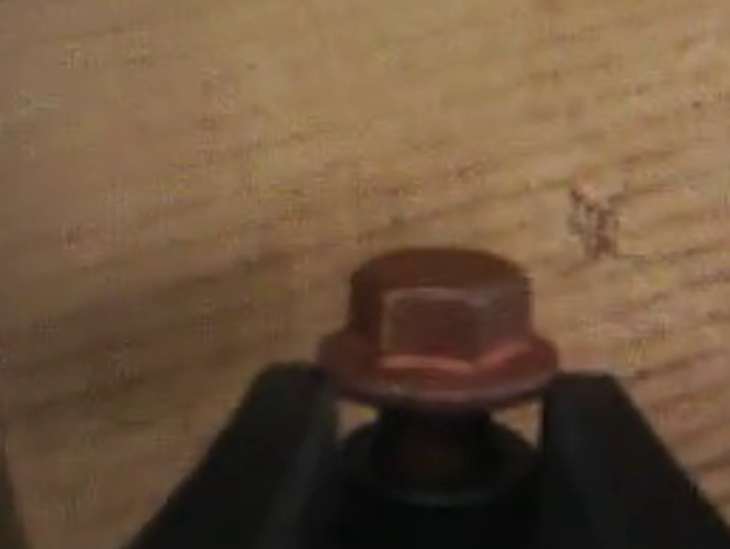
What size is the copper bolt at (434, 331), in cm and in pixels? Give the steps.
Real size ≈ 1.6 cm
Edges: (340, 331), (533, 331)
Apparent size = 533 − 340 = 193 px
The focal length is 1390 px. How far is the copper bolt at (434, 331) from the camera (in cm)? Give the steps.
Depth = focal length × real size / apparent size = 1390 × 1.6 / 193 = 11.5 cm
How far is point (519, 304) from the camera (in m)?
0.11
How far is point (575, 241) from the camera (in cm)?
16.7
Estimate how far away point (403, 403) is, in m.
0.10
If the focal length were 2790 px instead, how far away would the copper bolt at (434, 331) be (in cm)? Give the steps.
Depth = focal length × real size / apparent size = 2790 × 1.6 / 193 = 23.1 cm
